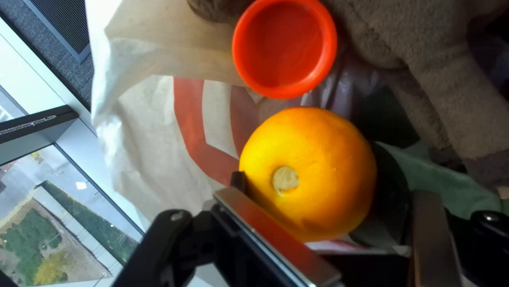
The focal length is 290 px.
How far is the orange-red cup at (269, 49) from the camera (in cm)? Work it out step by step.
Actual span: about 4.9 cm
Opposite edges: (232, 49), (336, 49)
Span in pixels = 336 - 232 = 104 px
Depth = focal length * actual span / span in pixels = 290 * 4.9 / 104 = 13.7 cm
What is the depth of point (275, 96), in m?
0.146
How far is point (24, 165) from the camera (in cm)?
108.7
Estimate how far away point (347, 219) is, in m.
0.133
